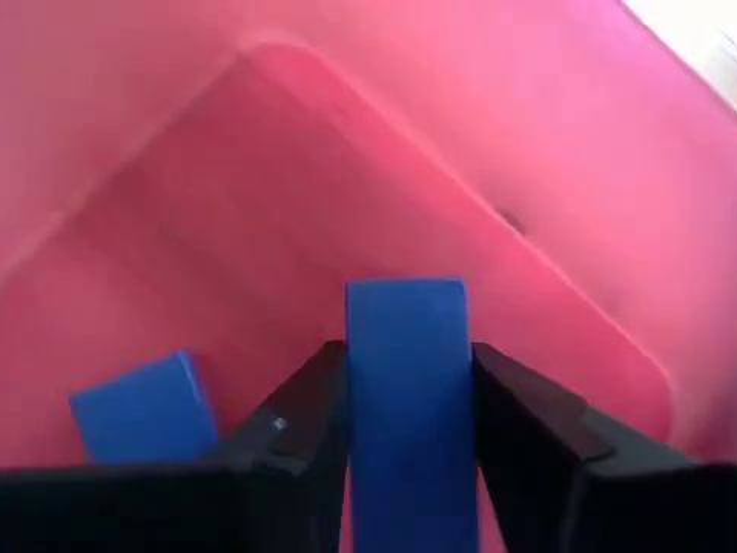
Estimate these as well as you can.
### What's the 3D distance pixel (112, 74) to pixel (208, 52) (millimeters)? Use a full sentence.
distance from pixel (112, 74) to pixel (208, 52) is roughly 25 millimeters

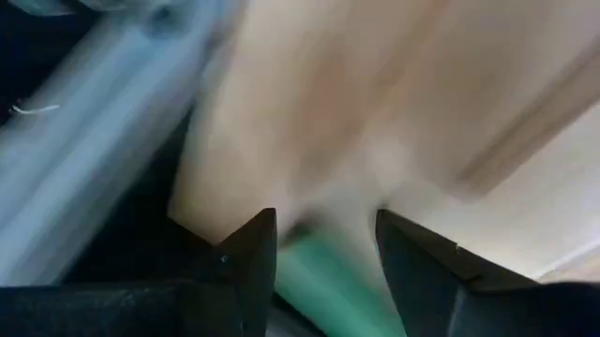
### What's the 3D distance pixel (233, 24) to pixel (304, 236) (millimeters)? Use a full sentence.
distance from pixel (233, 24) to pixel (304, 236) is roughly 81 millimeters

